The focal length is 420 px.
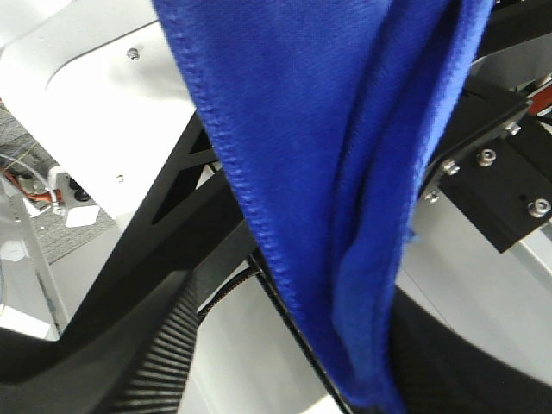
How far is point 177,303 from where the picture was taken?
0.098m

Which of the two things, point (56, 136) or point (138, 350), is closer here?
point (138, 350)

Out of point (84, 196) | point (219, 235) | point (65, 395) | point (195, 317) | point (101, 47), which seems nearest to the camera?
point (65, 395)

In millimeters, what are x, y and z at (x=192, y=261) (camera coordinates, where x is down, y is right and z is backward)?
(45, -50, -259)

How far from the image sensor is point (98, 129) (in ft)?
1.372

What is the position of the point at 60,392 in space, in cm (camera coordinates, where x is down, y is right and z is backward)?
(3.0, -3.2, -6.4)

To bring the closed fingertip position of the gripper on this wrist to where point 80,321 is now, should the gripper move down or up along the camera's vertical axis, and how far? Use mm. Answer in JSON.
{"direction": "down", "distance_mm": 41}

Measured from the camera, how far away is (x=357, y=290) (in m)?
0.100

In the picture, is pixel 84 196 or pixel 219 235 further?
pixel 84 196

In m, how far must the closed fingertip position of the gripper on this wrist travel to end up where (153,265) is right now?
0.155

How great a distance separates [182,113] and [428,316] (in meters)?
0.400

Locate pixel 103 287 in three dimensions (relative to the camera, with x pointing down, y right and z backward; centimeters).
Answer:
(5.8, -10.0, -25.0)

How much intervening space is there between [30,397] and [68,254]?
179.3 cm

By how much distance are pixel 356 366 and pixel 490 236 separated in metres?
0.195

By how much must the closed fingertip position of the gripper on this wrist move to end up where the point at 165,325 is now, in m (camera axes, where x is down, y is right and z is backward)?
(-0.003, -0.023, 0.031)

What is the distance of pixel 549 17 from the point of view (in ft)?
1.106

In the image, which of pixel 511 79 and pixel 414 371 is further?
pixel 511 79

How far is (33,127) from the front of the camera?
0.387 metres

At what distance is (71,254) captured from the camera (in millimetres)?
1676

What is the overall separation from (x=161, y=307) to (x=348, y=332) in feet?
0.144

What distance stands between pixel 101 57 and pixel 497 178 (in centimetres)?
31.6

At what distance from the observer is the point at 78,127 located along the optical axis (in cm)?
40.5

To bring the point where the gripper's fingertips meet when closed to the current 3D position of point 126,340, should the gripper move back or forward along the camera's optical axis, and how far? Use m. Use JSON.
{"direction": "back", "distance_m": 0.039}

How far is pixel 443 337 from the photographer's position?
8.2 cm

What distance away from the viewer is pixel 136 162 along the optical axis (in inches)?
18.86

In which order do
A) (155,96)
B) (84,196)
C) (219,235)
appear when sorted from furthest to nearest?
(84,196)
(155,96)
(219,235)
